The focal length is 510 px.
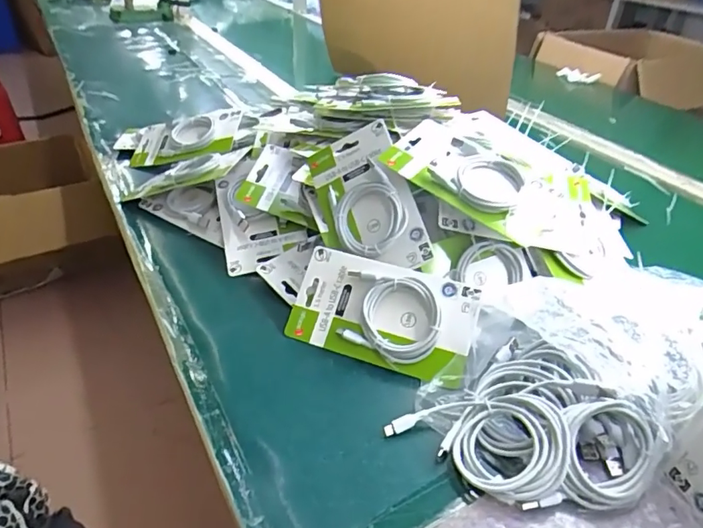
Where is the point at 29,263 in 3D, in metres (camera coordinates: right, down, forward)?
(-1.062, -0.001, 1.681)

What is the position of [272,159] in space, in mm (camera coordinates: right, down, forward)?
(-103, -136, 667)

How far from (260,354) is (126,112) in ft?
2.572

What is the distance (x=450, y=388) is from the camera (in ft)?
1.521

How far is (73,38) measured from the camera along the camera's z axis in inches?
62.38

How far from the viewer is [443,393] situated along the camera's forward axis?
1.506 ft

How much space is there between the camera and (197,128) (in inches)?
32.59

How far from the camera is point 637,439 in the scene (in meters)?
0.419

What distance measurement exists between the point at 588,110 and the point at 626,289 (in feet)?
3.575

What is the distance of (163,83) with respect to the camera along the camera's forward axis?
1.281 meters

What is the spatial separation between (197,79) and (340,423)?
105.2cm

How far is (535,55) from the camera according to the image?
5.138 ft

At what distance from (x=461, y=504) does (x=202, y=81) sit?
109.7cm

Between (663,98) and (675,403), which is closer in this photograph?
(675,403)

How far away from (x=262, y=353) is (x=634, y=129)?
150.8 centimetres

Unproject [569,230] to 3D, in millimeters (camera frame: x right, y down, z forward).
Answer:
(233, -36, 545)

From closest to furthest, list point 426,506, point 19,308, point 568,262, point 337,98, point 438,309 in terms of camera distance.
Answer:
point 426,506 < point 438,309 < point 568,262 < point 337,98 < point 19,308

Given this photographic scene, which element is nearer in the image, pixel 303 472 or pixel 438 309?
pixel 303 472

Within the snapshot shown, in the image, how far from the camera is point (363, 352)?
498 millimetres

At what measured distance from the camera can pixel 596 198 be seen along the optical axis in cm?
69.4

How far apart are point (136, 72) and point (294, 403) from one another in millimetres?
1210

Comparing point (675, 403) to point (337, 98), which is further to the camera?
point (337, 98)

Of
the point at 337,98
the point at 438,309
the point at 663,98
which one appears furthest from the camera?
the point at 663,98
